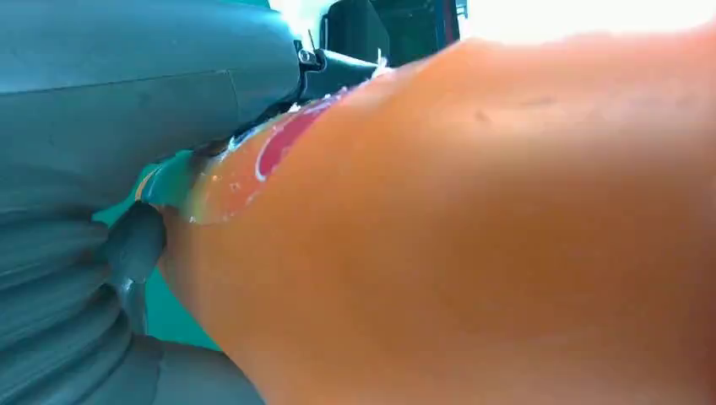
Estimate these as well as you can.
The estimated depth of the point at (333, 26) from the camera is seventy-eight centimetres.
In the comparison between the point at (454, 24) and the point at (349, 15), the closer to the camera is the point at (349, 15).
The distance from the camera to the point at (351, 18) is seventy-eight centimetres.
